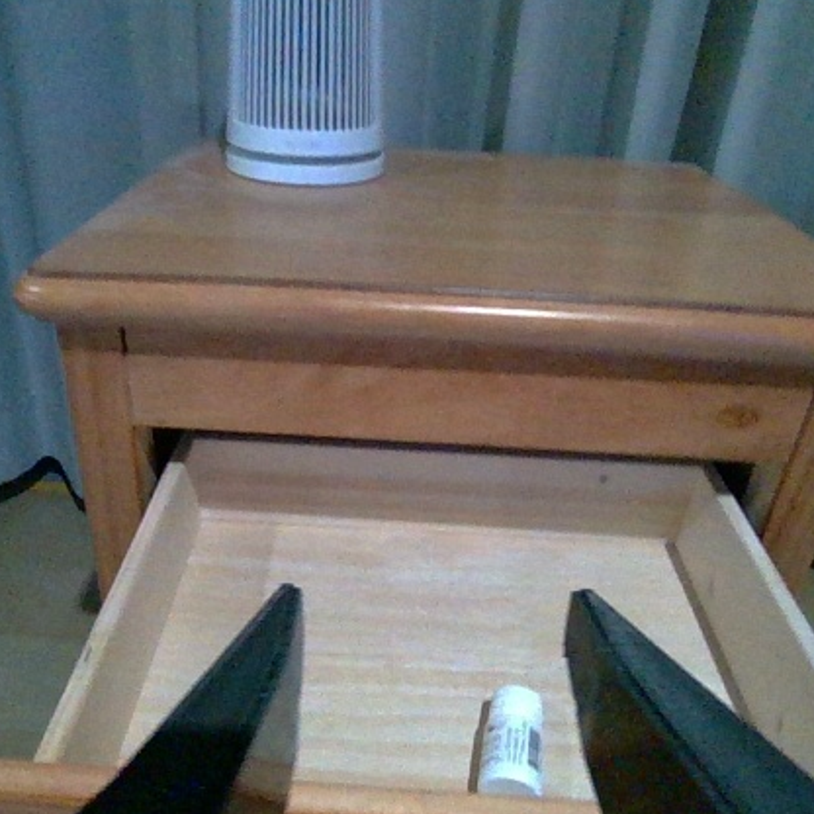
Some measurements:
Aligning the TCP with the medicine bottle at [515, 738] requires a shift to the right.
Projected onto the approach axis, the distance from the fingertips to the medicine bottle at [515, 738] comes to 0.14 m.
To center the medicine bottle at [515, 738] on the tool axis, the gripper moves 0.05 m to the right and 0.19 m down.
